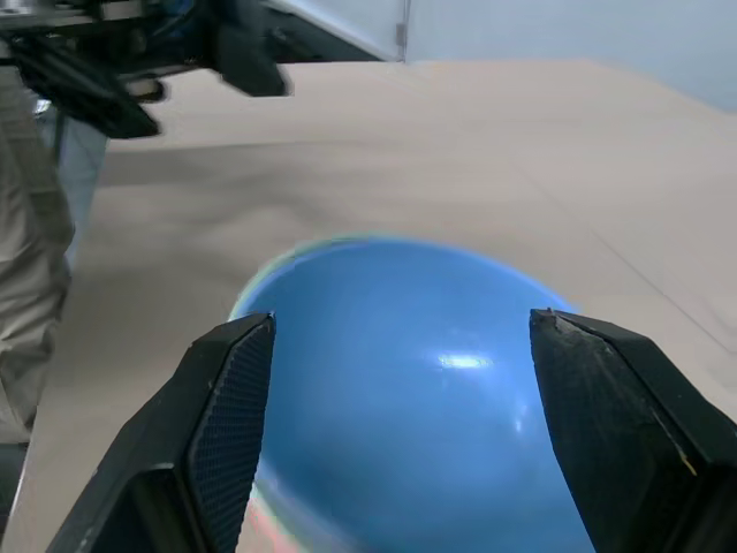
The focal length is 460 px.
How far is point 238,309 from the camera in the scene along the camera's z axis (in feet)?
0.551

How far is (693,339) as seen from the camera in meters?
0.291

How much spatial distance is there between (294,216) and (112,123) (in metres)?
0.167

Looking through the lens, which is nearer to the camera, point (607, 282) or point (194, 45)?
point (194, 45)

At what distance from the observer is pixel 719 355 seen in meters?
0.282

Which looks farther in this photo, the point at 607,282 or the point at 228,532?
the point at 607,282

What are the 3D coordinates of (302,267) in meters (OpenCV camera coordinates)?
(-0.024, -0.003, 0.184)

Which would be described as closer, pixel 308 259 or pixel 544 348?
pixel 544 348

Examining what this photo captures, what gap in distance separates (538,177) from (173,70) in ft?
1.115

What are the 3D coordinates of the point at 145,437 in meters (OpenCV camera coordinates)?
(-0.029, 0.022, 0.061)

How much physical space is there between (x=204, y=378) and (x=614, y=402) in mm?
63

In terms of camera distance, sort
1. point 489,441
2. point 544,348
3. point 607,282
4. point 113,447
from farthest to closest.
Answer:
point 607,282 > point 489,441 > point 544,348 > point 113,447

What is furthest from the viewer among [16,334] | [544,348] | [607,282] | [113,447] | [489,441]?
[16,334]

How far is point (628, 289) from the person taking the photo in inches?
12.77

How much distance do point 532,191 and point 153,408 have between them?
1.349 feet

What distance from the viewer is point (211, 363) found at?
0.238 feet

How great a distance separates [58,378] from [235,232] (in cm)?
15.0

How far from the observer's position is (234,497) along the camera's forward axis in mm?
71

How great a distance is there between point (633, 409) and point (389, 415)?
0.134 metres

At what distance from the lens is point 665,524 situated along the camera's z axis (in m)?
0.061

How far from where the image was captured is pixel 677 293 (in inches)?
12.84

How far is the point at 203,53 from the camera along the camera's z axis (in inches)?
8.95

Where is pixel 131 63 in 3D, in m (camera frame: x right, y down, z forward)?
(-0.110, -0.101, 0.215)
